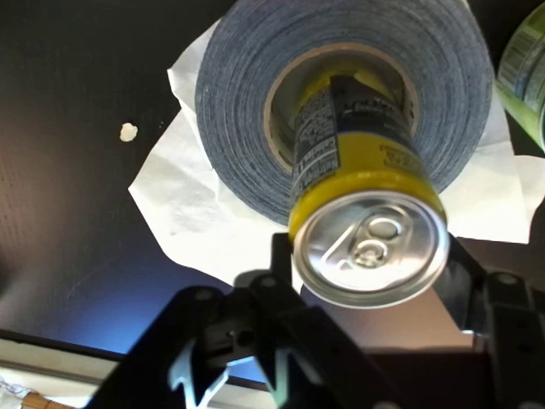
Of the dark tape roll seen at (239, 113) and the point at (407, 371), which has the smaller depth? Write "missing" for anything that's not in the picture.
point at (407, 371)
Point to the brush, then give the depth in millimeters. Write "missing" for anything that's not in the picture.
missing
Where along the depth axis is the point at (168, 209), counting from the camera? (in millimeters) Leave out the unit.
317
Depth check: which is nearer the camera, the point at (189, 340) or the can seen at (376, 158)? Write "missing" for anything that's not in the picture.
point at (189, 340)
how far between the point at (314, 116) and the point at (38, 254)
(in millimeters) Leave out the unit.
300
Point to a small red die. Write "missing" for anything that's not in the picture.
missing
